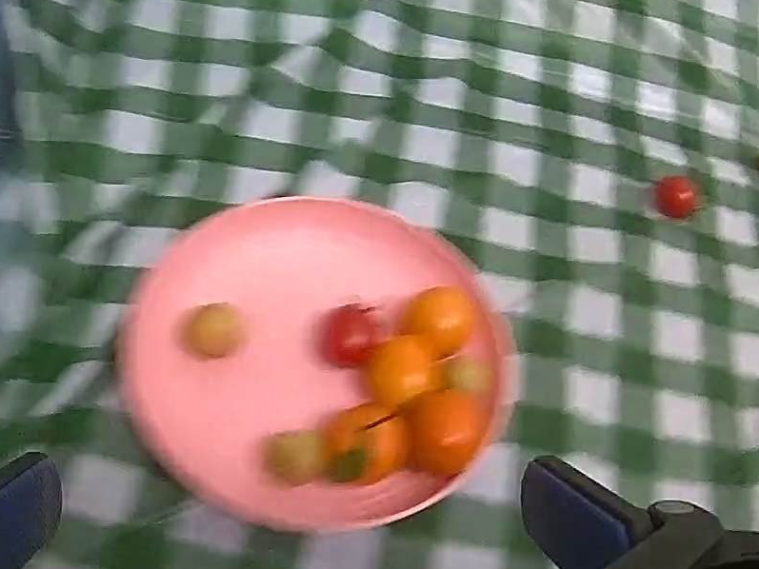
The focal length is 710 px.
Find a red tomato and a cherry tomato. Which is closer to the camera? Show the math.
Red tomato: at (353, 329), depth ≈ 36.6 cm
Cherry tomato: at (676, 197), depth ≈ 45.1 cm
Depths: 36.6 < 45.1
Closer to the camera: red tomato
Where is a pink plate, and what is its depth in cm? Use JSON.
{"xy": [285, 261], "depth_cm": 41.0}
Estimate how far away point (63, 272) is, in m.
0.382
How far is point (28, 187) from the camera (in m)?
0.385
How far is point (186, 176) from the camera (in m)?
0.456
